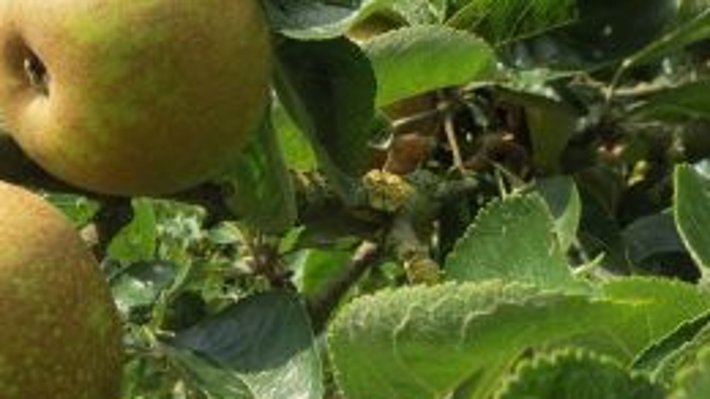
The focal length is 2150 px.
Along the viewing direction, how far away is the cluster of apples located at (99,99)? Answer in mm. approx. 461 millimetres
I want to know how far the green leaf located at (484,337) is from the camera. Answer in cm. approx. 38.4 centimetres
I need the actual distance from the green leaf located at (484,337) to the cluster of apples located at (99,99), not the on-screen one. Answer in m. approx. 0.112 metres
